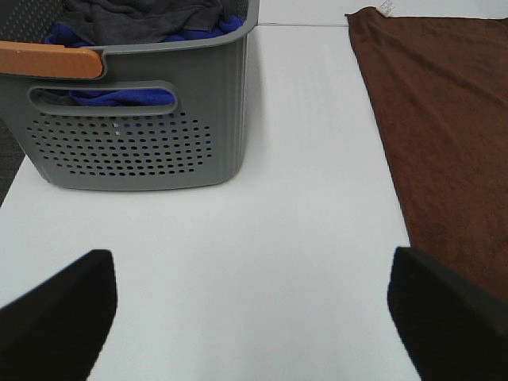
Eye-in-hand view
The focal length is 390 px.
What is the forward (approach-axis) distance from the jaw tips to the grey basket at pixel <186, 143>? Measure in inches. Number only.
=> 10.6
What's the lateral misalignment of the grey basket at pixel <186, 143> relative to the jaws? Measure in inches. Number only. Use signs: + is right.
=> -2.4
